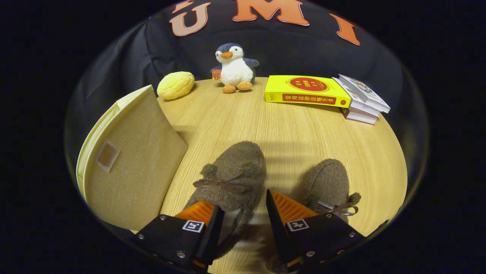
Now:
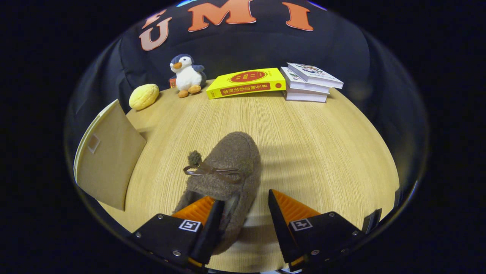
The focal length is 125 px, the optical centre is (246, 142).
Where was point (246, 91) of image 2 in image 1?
[310, 101]
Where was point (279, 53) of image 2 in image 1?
[328, 61]
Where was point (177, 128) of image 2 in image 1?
[234, 134]
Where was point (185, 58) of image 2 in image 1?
[236, 48]
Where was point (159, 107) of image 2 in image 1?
[196, 100]
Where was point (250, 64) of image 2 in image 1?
[300, 67]
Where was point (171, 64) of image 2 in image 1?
[219, 52]
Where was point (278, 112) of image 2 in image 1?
[343, 131]
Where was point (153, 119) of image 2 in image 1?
[192, 115]
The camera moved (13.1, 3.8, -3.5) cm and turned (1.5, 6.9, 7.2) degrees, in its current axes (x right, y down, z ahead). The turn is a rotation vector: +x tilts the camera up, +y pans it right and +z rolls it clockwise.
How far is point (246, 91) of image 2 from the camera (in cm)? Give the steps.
Match in image 1: (310, 101)
Lens distortion: too large to triangulate
Depth by eye ≈ 37.1 cm
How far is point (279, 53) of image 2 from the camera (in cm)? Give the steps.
Match in image 1: (328, 61)
Lens distortion: too large to triangulate
Depth by eye ≈ 46.9 cm
